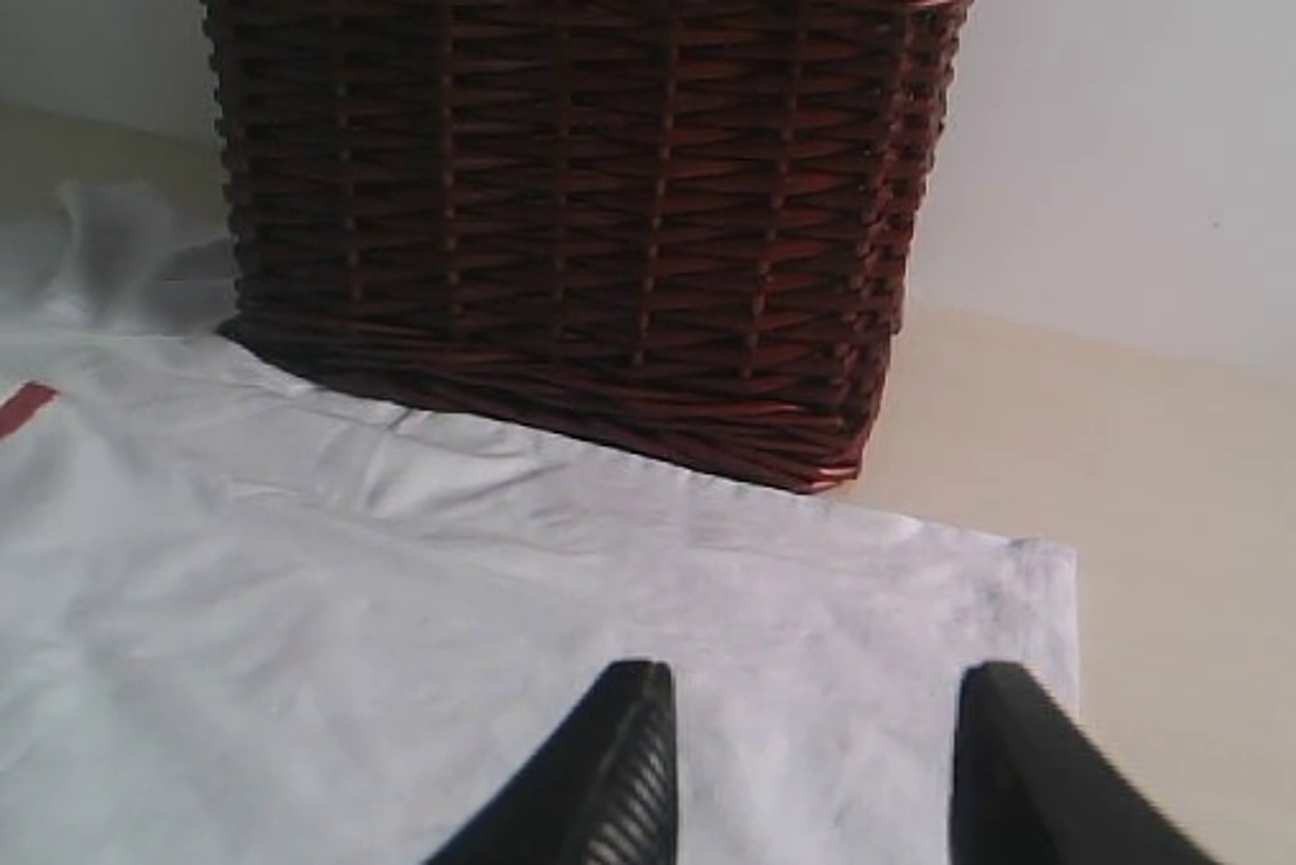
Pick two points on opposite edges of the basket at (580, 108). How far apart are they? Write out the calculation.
True size ≈ 28.0 cm
Opposite edges: (228, 164), (929, 164)
Size in pixels = 929 - 228 = 701 px
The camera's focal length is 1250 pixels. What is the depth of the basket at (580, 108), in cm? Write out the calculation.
Distance = focal length × true size / size in pixels = 1250 × 28.0 / 701 = 49.9 cm
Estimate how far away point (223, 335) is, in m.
0.56
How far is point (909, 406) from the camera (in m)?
0.61
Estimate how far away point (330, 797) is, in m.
0.35
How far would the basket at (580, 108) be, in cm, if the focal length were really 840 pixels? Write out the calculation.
Distance = focal length × true size / size in pixels = 840 × 28.0 / 701 = 33.6 cm
